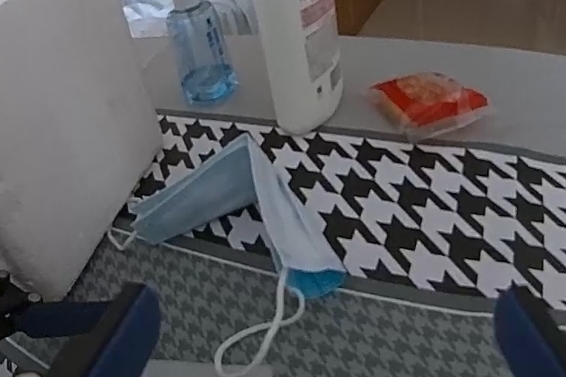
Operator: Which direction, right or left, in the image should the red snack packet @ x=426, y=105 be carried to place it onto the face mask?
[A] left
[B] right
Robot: [A]
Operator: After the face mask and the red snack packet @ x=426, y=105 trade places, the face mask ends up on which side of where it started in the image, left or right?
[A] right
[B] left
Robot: [A]
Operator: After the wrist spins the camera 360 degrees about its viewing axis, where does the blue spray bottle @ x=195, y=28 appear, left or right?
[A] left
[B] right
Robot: [A]
